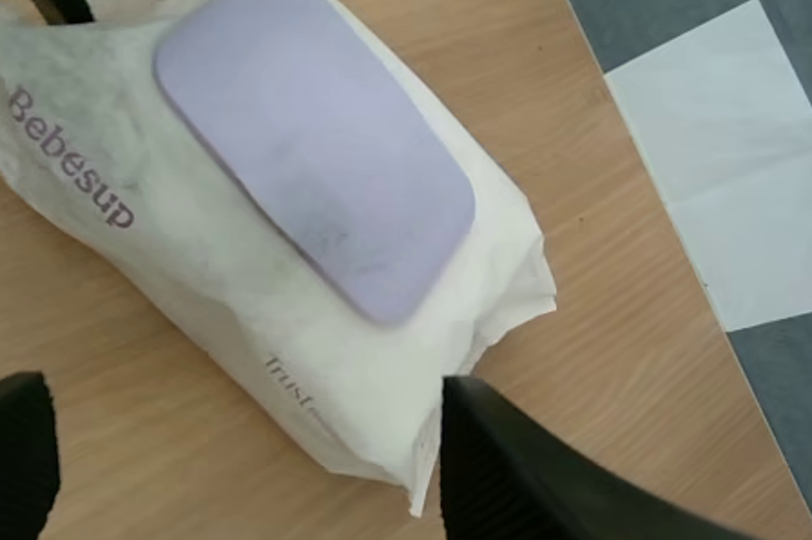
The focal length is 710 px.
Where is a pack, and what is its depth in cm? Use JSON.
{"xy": [109, 196], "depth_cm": 20.0}
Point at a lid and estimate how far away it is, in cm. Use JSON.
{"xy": [316, 142], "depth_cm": 21.1}
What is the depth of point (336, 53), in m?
0.223
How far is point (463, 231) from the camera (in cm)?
23.1
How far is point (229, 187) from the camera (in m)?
0.201
